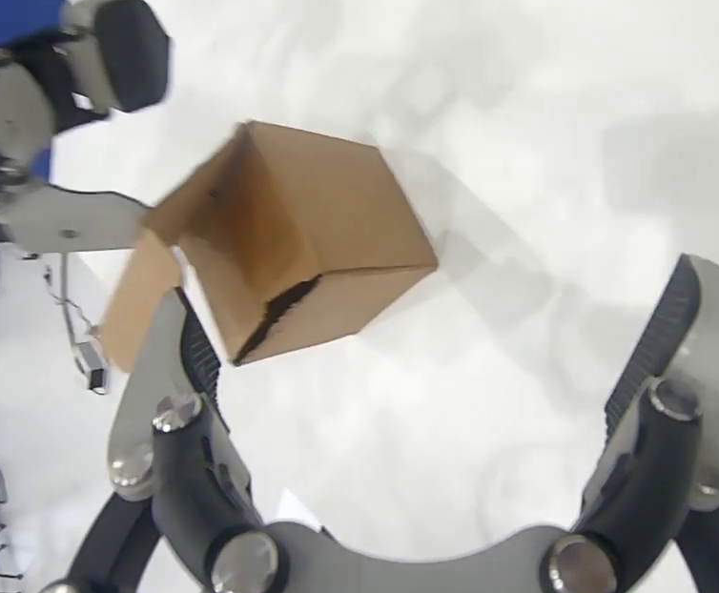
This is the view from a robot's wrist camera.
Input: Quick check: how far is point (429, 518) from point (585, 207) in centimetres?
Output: Approximately 18.4cm
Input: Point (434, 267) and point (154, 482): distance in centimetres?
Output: Approximately 17.2cm
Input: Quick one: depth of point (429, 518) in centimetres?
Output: Approximately 25.5cm
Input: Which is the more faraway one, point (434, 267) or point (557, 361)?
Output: Point (434, 267)
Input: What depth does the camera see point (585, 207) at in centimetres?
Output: Approximately 17.7cm
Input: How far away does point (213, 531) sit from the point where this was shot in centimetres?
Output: Approximately 6.9cm
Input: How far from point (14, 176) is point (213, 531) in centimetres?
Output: Approximately 15.9cm
